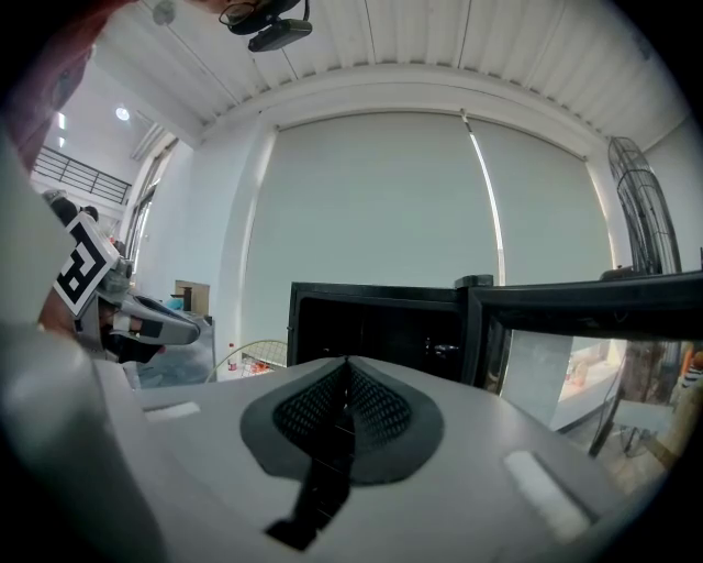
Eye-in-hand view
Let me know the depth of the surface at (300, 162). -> 113.9 cm
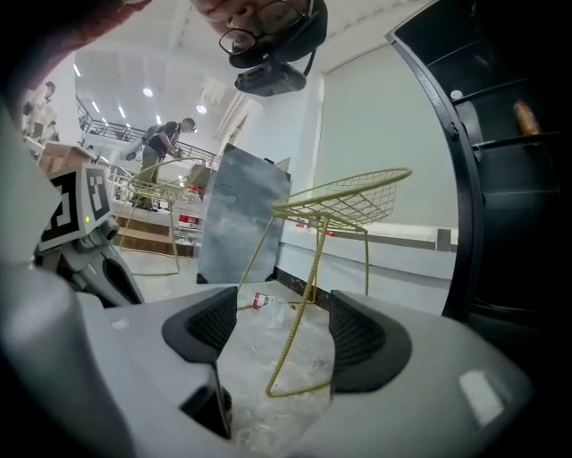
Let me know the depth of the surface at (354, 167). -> 85.1 cm
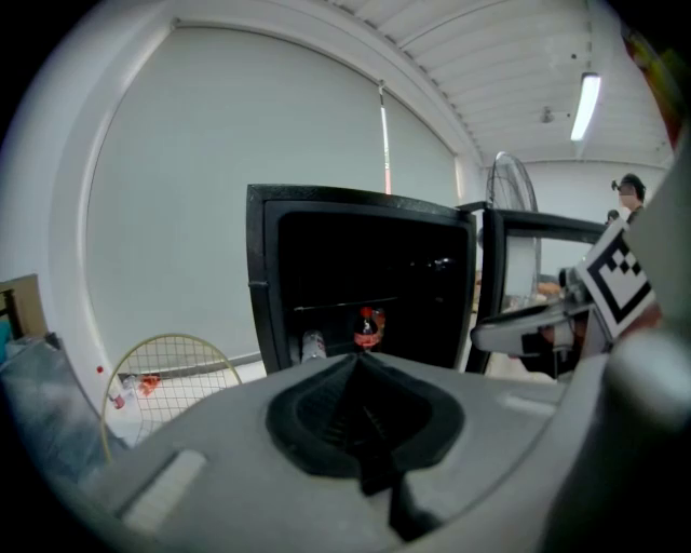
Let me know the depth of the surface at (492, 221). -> 21.2 cm
